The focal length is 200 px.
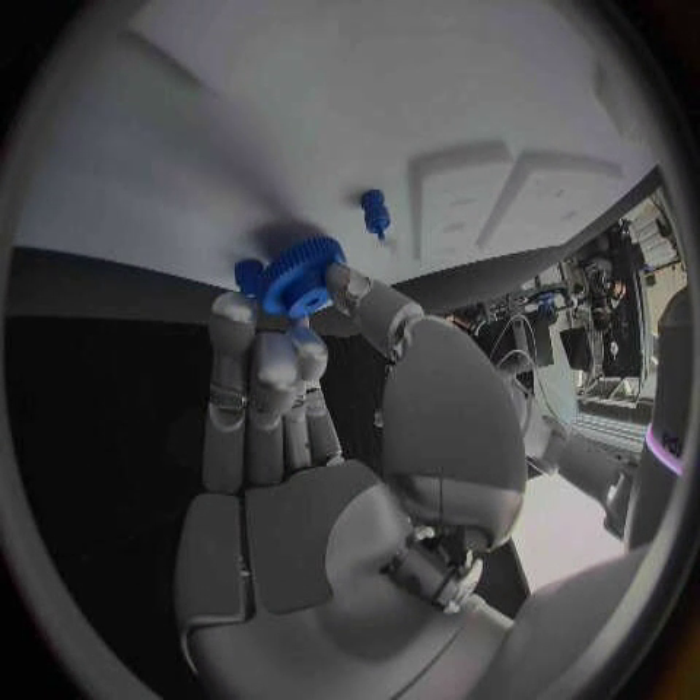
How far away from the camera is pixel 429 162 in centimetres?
7.4

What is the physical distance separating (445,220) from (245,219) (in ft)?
0.416

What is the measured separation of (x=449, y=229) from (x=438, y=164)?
0.063 metres

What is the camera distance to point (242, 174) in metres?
0.065

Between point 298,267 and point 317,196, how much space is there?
1.30 inches

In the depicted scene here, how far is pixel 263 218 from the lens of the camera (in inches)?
3.72

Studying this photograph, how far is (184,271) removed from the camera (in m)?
0.111

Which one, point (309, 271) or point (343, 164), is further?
point (309, 271)

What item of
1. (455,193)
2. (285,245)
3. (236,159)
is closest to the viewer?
(236,159)

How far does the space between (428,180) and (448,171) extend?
1.1cm

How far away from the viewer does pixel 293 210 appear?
9.6 cm

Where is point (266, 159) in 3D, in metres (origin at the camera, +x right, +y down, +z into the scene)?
(-0.032, -0.062, 0.062)

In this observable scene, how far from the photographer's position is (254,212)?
0.088 meters

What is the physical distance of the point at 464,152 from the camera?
66 mm

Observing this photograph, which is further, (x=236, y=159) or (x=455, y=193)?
(x=455, y=193)

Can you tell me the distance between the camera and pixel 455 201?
0.095 m

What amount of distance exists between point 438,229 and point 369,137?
0.281 feet

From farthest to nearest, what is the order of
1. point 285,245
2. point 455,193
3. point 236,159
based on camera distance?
point 285,245, point 455,193, point 236,159

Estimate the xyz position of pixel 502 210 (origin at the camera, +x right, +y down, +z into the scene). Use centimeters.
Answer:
(11.7, -8.2, 10.4)

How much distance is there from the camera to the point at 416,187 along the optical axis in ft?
0.290

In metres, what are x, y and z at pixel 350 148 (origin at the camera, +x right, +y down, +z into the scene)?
(0.003, -0.067, 0.066)

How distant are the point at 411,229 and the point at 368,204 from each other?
0.056 meters

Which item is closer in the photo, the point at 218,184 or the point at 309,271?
the point at 218,184
